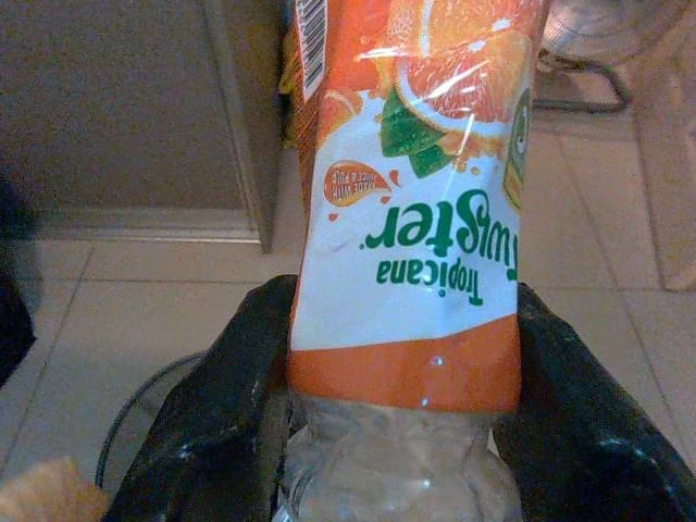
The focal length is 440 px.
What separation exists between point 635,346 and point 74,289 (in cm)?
110.6

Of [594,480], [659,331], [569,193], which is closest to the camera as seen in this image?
[594,480]

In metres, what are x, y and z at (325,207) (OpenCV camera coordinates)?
(-0.004, -0.009, 0.072)

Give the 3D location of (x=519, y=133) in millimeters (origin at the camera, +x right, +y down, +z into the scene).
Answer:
(27, -21, 73)

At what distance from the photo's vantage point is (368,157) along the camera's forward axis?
0.230ft

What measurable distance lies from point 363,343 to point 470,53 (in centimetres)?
4.8

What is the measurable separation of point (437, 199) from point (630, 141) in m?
1.38

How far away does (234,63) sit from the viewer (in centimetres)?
64.0

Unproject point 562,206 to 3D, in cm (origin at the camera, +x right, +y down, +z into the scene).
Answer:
(49.7, -13.2, 105.0)

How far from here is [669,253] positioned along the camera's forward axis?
3.134 ft

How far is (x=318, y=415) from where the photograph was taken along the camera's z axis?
6.9 centimetres

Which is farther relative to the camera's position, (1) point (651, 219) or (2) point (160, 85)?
(1) point (651, 219)

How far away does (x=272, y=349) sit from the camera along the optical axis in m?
0.07

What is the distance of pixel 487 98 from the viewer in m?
0.07

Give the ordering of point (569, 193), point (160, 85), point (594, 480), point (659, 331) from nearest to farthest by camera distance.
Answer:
point (594, 480) → point (160, 85) → point (659, 331) → point (569, 193)

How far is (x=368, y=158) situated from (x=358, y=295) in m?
0.02

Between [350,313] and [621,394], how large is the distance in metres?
0.04

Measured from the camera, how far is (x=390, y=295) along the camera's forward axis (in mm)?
65

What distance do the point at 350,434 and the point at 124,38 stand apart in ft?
2.34

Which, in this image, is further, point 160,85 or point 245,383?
point 160,85

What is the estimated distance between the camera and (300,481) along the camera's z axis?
0.231ft

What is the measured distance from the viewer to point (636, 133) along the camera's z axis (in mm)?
1195
